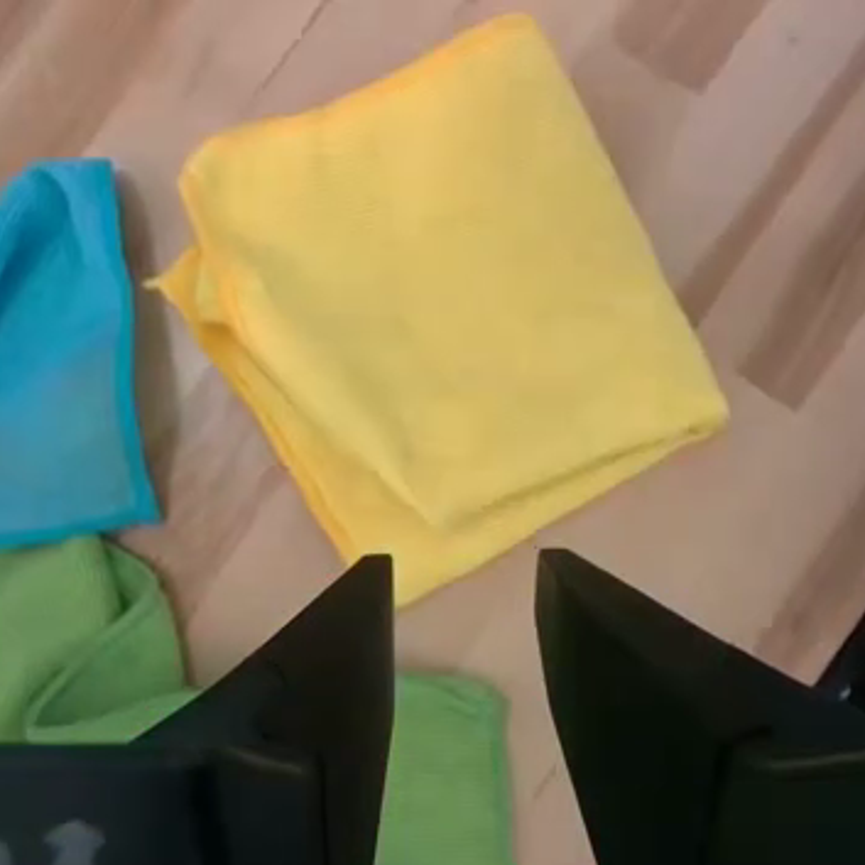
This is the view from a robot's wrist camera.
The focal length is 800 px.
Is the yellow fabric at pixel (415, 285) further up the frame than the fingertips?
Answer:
yes
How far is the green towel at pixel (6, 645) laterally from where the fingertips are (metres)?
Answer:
0.138 m left
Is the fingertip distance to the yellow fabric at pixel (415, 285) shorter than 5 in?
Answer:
no
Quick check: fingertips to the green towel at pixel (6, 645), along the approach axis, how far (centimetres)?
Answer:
12.8 cm
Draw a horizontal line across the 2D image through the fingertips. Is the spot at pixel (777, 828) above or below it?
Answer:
below
